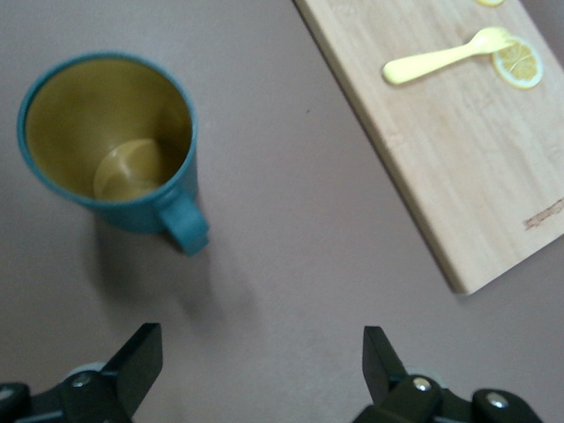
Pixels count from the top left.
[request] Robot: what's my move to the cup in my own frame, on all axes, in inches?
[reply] Left 4.3 inches; up 4.5 inches; forward 2.9 inches.
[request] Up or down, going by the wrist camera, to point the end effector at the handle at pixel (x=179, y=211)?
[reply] Up.
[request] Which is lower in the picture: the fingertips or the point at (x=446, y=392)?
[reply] The point at (x=446, y=392).
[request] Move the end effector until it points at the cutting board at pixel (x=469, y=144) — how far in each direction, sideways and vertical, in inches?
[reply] Right 7.1 inches; up 4.5 inches.
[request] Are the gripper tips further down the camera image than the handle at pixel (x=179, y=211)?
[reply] Yes.
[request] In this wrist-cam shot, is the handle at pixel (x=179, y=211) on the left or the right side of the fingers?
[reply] Left.
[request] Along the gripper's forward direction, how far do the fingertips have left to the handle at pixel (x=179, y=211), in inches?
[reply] Approximately 0.7 inches.
